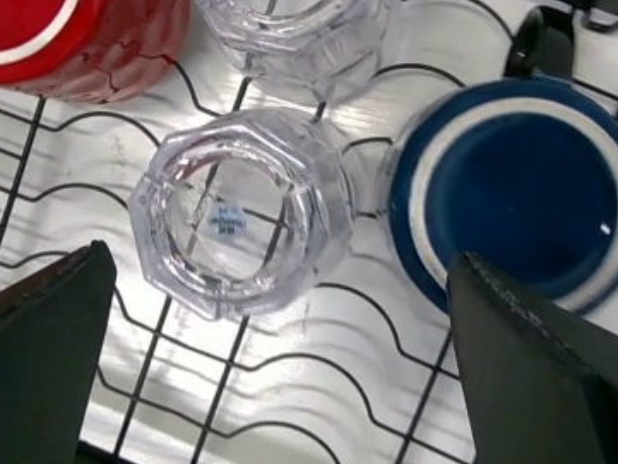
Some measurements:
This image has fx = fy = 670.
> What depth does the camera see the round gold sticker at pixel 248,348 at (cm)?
I can't find the round gold sticker in this picture.
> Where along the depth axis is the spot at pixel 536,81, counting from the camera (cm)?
20.7 cm
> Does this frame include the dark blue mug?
yes
